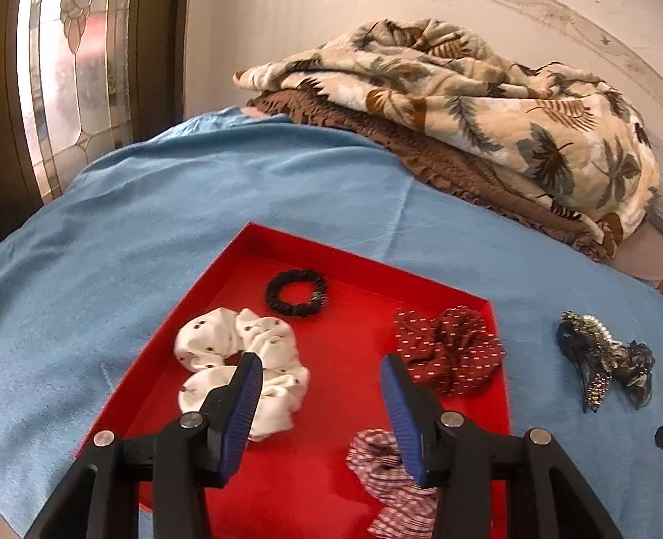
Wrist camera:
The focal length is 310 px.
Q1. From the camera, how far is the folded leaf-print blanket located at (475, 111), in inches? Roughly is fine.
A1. Approximately 18 in.

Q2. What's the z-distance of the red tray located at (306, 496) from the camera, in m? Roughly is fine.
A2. The depth is 0.14 m.

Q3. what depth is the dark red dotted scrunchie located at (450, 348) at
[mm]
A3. It's 215 mm away.

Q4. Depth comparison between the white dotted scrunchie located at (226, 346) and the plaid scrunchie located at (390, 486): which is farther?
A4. Farther: the white dotted scrunchie

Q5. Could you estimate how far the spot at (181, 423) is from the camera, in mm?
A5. Close to 75 mm.

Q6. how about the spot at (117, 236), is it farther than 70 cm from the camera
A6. No

